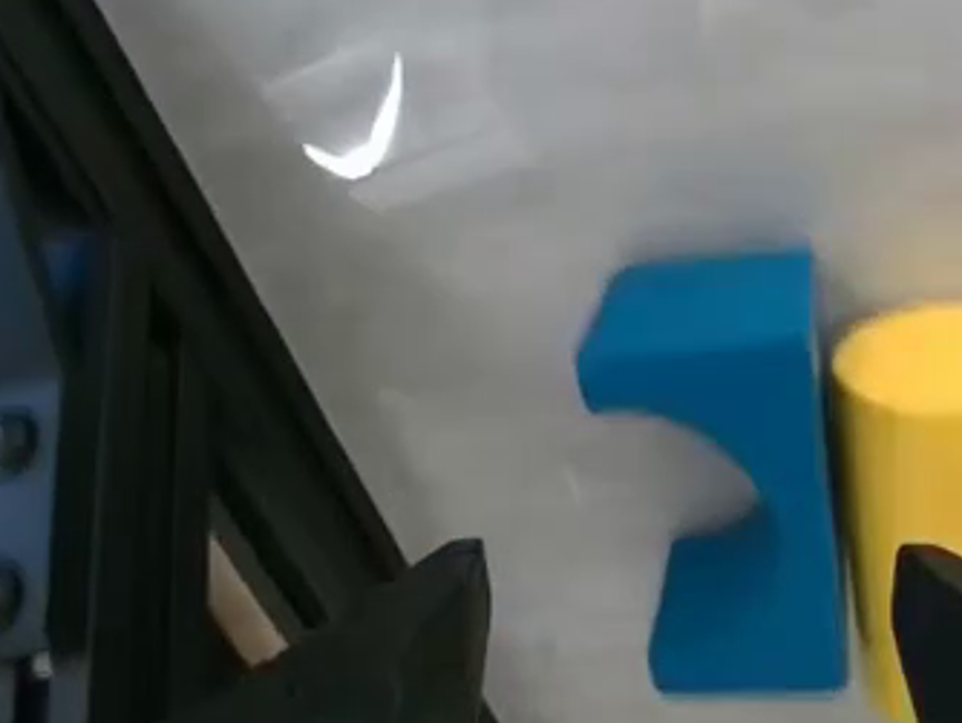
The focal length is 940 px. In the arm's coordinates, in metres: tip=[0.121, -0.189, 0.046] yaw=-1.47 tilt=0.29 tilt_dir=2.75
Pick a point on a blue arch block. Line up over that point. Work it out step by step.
Blue arch block: pixel (701, 355)
Where the gripper would land: (710, 432)
Offset right in the image ≈ -0.002 m
Offset up in the image ≈ 0.012 m
Image right, in the arm's axes = (cos(yaw), sin(yaw)) = (cos(-1.47), sin(-1.47)) = (0.101, -0.995)
Image up, in the arm's axes = (-sin(yaw), cos(yaw)) = (0.995, 0.101)
Move = offset right * image right + offset up * image up = -0.002 * (0.101, -0.995) + 0.012 * (0.995, 0.101) = (0.012, 0.003) m
New position = tip + move = (0.121, -0.189) + (0.012, 0.003) = (0.133, -0.186) m
Distance to move = sqrt(0.012^2 + 0.003^2) = 0.012 m
Lined up before moving (within 0.02 m)? 0.012 < 0.02, so yes
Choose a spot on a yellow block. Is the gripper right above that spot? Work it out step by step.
Yellow block: pixel (951, 370)
Where the gripper would land: (710, 432)
Offset right in the image ≈ 0.034 m
Offset up in the image ≈ 0.007 m
Image right, in the arm's axes = (cos(yaw), sin(yaw)) = (cos(-1.47), sin(-1.47)) = (0.101, -0.995)
Image up, in the arm's axes = (-sin(yaw), cos(yaw)) = (0.995, 0.101)
Move = offset right * image right + offset up * image up = 0.034 * (0.101, -0.995) + 0.007 * (0.995, 0.101) = (0.010, -0.033) m
New position = tip + move = (0.121, -0.189) + (0.010, -0.033) = (0.131, -0.222) m
Distance to move = sqrt(0.010^2 + (-0.033)^2) = 0.034 m
Lined up (within 0.02 m)? 0.034 >= 0.02, so no
